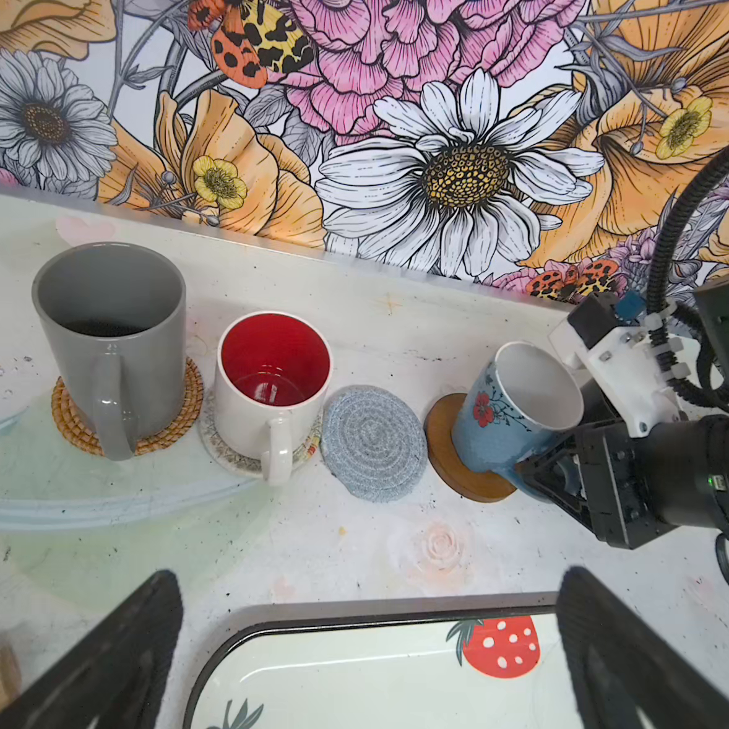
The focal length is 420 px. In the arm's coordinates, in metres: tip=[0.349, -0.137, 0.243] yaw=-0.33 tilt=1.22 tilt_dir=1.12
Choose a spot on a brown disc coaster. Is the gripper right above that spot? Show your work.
Brown disc coaster: at (444, 445)
Going straight down, the gripper lands at: (251, 702)
Gap right in the image ~ 0.146 m
Gap up in the image ~ 0.185 m
Image right, in the arm's axes = (cos(yaw), sin(yaw)) = (cos(-0.33), sin(-0.33)) = (0.946, -0.324)
Image up, in the arm's axes = (-sin(yaw), cos(yaw)) = (0.324, 0.946)
Move = gap right * image right + gap up * image up = 0.146 * (0.946, -0.324) + 0.185 * (0.324, 0.946) = (0.198, 0.128) m
Target = tip + move = (0.349, -0.137) + (0.198, 0.128) = (0.547, -0.009) m
Distance to move = sqrt(0.198**2 + 0.128**2) = 0.236 m
Lined up (within 0.02 m)? 0.236 >= 0.02, so no
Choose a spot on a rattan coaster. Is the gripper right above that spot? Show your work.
Rattan coaster: at (69, 424)
Going straight down, the gripper lands at: (251, 702)
Gap right in the image ~ -0.161 m
Gap up in the image ~ 0.150 m
Image right, in the arm's axes = (cos(yaw), sin(yaw)) = (cos(-0.33), sin(-0.33)) = (0.946, -0.324)
Image up, in the arm's axes = (-sin(yaw), cos(yaw)) = (0.324, 0.946)
Move = gap right * image right + gap up * image up = -0.161 * (0.946, -0.324) + 0.150 * (0.324, 0.946) = (-0.104, 0.194) m
Target = tip + move = (0.349, -0.137) + (-0.104, 0.194) = (0.245, 0.057) m
Distance to move = sqrt((-0.104)**2 + 0.194**2) = 0.220 m
Lined up (within 0.02 m)? 0.220 >= 0.02, so no
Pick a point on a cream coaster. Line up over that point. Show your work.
Cream coaster: at (218, 447)
Going straight down, the gripper lands at: (251, 702)
Gap right in the image ~ -0.055 m
Gap up in the image ~ 0.149 m
Image right, in the arm's axes = (cos(yaw), sin(yaw)) = (cos(-0.33), sin(-0.33)) = (0.946, -0.324)
Image up, in the arm's axes = (-sin(yaw), cos(yaw)) = (0.324, 0.946)
Move = gap right * image right + gap up * image up = -0.055 * (0.946, -0.324) + 0.149 * (0.324, 0.946) = (-0.004, 0.159) m
Target = tip + move = (0.349, -0.137) + (-0.004, 0.159) = (0.345, 0.022) m
Distance to move = sqrt((-0.004)**2 + 0.159**2) = 0.159 m
Lined up before moving (within 0.02 m)? 0.159 >= 0.02, so no
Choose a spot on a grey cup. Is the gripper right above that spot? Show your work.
Grey cup: at (111, 341)
Going straight down, the gripper lands at: (251, 702)
Gap right in the image ~ -0.116 m
Gap up in the image ~ 0.138 m
Image right, in the arm's axes = (cos(yaw), sin(yaw)) = (cos(-0.33), sin(-0.33)) = (0.946, -0.324)
Image up, in the arm's axes = (-sin(yaw), cos(yaw)) = (0.324, 0.946)
Move = gap right * image right + gap up * image up = -0.116 * (0.946, -0.324) + 0.138 * (0.324, 0.946) = (-0.065, 0.168) m
Target = tip + move = (0.349, -0.137) + (-0.065, 0.168) = (0.284, 0.031) m
Distance to move = sqrt((-0.065)**2 + 0.168**2) = 0.180 m
Lined up (within 0.02 m)? 0.180 >= 0.02, so no
